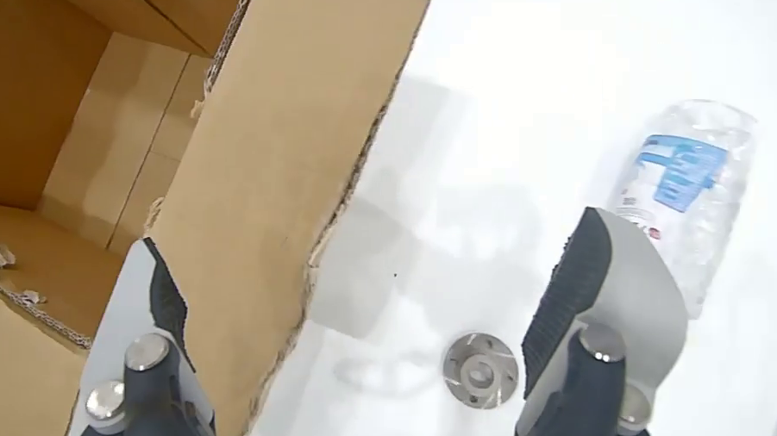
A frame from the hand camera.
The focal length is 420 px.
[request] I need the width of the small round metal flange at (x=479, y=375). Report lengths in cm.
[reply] 5.5
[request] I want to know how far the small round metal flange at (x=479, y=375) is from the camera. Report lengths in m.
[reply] 0.318
